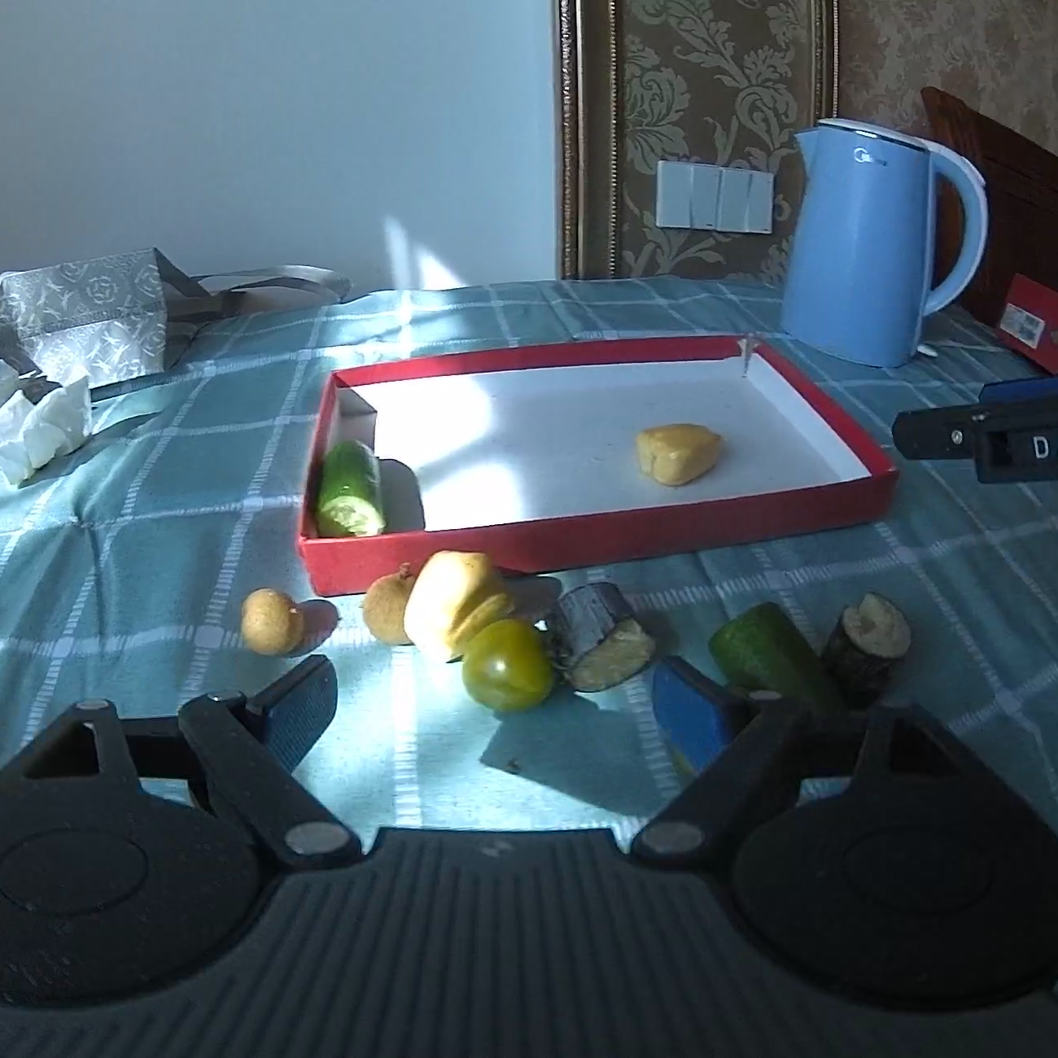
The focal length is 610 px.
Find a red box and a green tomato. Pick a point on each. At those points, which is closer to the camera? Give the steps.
Red box: at (597, 548), depth ≈ 27.6 cm
Green tomato: at (508, 664), depth ≈ 20.9 cm
Depths: 20.9 < 27.6
Answer: green tomato
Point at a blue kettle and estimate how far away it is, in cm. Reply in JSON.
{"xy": [866, 245], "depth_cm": 44.1}
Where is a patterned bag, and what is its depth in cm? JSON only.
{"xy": [85, 318], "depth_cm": 44.8}
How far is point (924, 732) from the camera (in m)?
0.072
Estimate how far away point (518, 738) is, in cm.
21.4
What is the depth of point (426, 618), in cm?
22.3
